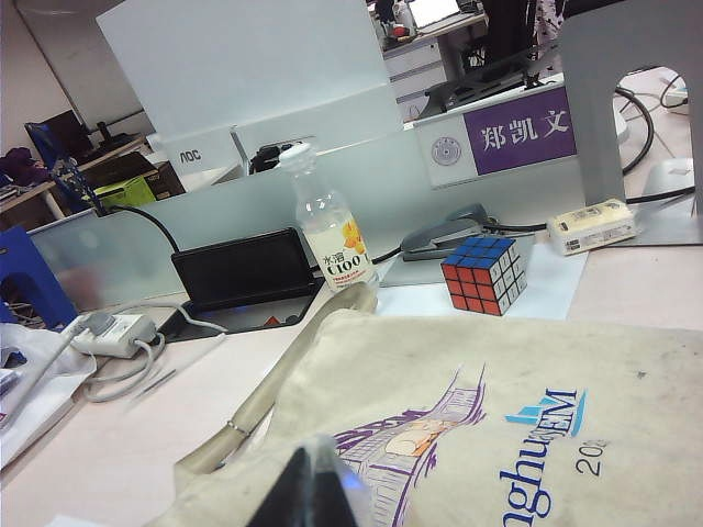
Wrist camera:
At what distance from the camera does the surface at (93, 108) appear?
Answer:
approx. 471.1 cm
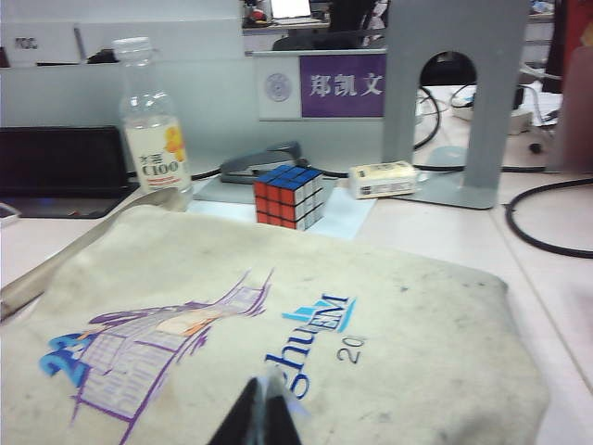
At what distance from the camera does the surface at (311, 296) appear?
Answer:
approx. 34.0 cm
